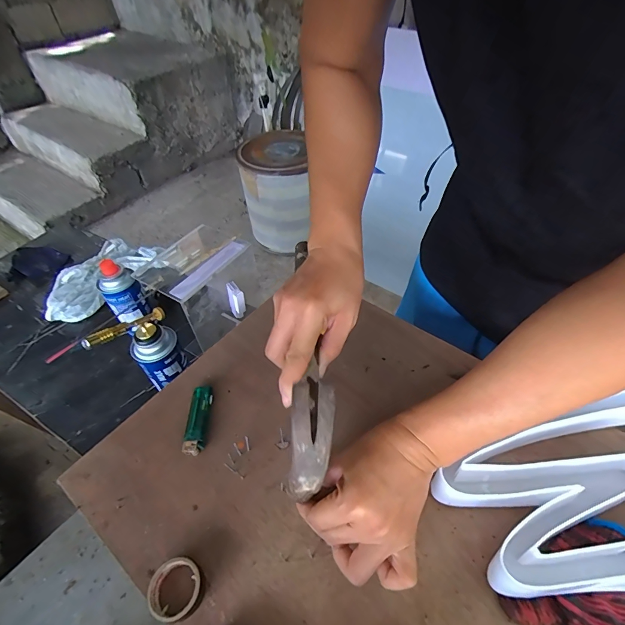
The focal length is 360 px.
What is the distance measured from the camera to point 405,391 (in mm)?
445

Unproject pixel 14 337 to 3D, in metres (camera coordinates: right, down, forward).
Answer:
(-0.630, 0.054, 0.761)

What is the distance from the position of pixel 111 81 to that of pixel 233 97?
709mm

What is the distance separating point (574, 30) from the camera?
0.626ft

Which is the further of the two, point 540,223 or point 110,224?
point 110,224

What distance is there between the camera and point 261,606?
30.9 cm

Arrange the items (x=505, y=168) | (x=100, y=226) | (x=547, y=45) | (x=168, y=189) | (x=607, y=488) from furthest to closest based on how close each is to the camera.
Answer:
(x=168, y=189) > (x=100, y=226) > (x=607, y=488) > (x=505, y=168) > (x=547, y=45)

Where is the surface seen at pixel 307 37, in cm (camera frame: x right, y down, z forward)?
(-0.5, -28.2, 36.8)

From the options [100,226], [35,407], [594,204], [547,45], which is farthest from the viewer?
[100,226]

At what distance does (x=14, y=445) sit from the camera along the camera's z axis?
118.3cm

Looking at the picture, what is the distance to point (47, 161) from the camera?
7.382 feet

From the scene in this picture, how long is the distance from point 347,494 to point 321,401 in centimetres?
8.8

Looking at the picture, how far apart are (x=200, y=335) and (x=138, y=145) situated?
6.532ft

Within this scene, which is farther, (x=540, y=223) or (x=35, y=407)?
(x=35, y=407)

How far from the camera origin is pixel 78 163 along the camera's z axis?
205.6 centimetres

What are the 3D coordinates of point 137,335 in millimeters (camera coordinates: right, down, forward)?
(-251, 34, 517)

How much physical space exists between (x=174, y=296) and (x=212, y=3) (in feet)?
8.104

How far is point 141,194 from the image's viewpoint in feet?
7.281

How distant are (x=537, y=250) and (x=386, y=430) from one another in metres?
0.254

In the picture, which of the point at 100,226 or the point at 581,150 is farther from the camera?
the point at 100,226

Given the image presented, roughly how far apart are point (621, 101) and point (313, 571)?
16.15 inches

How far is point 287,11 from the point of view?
1912 millimetres

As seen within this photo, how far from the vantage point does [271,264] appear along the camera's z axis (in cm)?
176.4
